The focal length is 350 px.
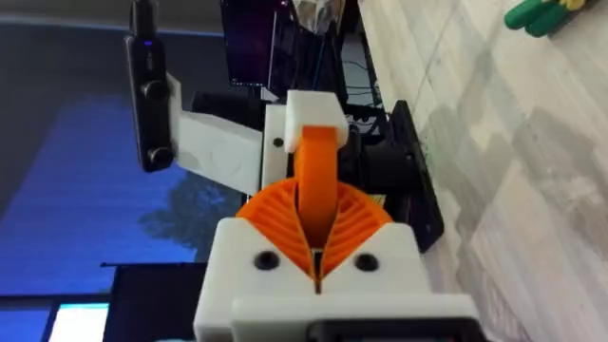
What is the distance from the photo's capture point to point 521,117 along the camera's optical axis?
26.5 centimetres

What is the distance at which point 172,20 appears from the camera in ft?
10.276

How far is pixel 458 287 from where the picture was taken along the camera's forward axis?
1.120 feet

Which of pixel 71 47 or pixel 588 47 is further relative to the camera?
pixel 71 47

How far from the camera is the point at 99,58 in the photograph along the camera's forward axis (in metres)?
3.061

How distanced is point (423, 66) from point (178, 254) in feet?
7.758

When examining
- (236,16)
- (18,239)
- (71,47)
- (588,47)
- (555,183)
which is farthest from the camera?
(71,47)

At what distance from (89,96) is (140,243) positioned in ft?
4.494

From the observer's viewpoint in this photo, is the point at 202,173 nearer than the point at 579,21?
No

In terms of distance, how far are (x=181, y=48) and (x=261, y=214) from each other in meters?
3.407

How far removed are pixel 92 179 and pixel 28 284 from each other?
2.531 ft

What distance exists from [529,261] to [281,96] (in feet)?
3.385

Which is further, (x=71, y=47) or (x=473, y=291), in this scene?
(x=71, y=47)

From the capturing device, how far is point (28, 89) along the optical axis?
111.06 inches

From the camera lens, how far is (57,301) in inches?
88.56

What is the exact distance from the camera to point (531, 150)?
25.3cm

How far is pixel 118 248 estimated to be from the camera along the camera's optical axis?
93.53 inches

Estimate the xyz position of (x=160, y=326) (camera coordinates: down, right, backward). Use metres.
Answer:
(0.785, -0.724, -1.694)

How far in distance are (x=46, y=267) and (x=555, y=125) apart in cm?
286.6

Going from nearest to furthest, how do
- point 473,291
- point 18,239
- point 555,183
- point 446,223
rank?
point 555,183
point 473,291
point 446,223
point 18,239

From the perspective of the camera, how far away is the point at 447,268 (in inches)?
14.29

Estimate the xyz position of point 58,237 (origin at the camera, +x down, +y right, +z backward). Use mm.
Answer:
(485, -1702, -2359)

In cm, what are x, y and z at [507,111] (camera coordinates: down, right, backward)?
(-4.4, 16.1, -28.0)
